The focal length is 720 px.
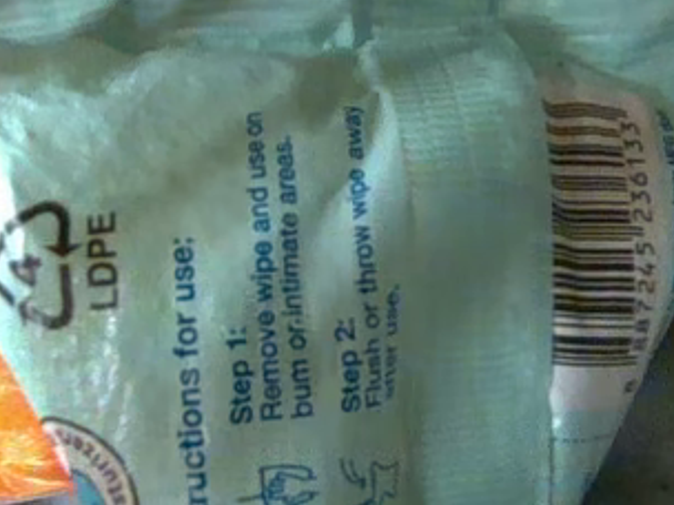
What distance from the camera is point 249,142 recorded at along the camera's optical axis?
66 mm

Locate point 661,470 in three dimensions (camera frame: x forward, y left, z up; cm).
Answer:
(11.3, -5.3, -3.6)

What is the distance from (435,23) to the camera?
0.251 feet

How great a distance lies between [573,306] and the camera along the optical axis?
0.227 feet

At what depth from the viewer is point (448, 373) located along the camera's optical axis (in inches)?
2.72

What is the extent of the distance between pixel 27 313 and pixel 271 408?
23mm

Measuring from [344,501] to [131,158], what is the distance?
0.037 meters

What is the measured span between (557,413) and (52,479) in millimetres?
63

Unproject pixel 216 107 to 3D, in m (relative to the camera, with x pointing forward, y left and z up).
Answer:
(0.068, 0.011, 0.013)

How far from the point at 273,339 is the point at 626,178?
0.123 feet

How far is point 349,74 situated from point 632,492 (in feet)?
0.284

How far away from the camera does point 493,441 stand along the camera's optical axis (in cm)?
6.9

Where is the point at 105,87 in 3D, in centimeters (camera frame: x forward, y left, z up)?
(6.9, 2.1, 1.5)

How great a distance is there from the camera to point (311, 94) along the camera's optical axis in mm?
69

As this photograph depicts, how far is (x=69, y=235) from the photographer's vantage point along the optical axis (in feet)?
0.211

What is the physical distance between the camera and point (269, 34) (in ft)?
0.244

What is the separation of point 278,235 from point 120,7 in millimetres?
29

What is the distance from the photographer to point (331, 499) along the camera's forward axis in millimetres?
66
